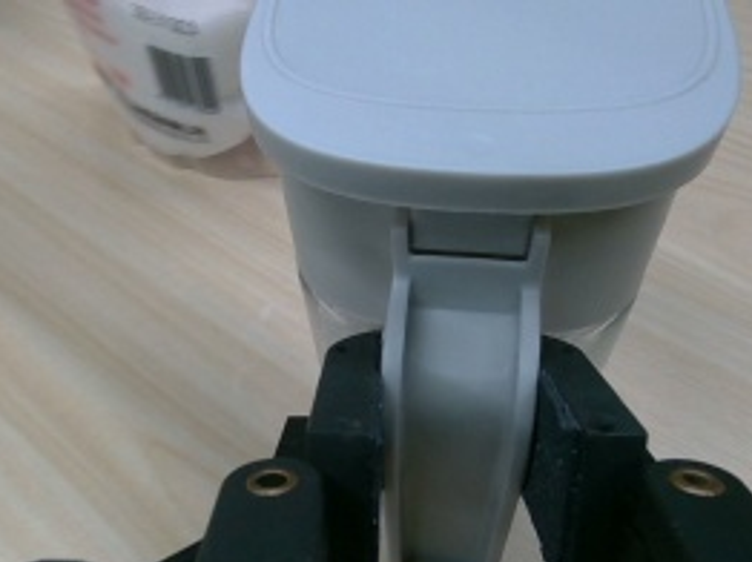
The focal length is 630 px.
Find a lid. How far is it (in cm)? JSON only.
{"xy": [509, 107], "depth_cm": 7.7}
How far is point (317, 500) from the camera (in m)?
0.068
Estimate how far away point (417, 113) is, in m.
0.077
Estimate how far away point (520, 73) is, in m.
0.080
